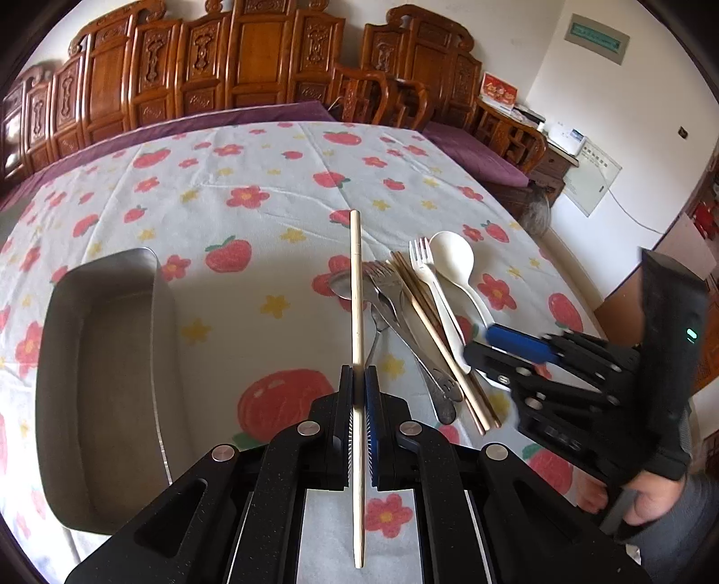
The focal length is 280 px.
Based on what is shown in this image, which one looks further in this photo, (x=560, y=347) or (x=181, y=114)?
(x=181, y=114)

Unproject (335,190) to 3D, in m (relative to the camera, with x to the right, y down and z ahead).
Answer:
(-0.032, -0.158, 0.356)

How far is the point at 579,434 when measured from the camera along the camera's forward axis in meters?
0.09

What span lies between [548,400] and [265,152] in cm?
48.6

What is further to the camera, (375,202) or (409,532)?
(375,202)

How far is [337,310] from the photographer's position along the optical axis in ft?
0.80

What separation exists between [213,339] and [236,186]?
0.757 feet

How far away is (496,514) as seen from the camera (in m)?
0.04

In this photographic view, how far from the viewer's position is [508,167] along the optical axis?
3.086ft

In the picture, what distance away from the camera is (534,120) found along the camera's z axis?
3.870ft

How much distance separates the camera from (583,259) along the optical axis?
128.1cm

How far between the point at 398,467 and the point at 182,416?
0.523ft

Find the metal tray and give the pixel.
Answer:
(68, 360)

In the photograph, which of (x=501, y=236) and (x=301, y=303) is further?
(x=501, y=236)

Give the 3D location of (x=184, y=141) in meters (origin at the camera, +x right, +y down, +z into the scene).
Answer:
(-0.344, -0.323, 0.392)

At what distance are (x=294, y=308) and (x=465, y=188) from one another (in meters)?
0.41

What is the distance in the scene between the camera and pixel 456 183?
1.529ft

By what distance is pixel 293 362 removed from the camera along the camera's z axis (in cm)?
20.6
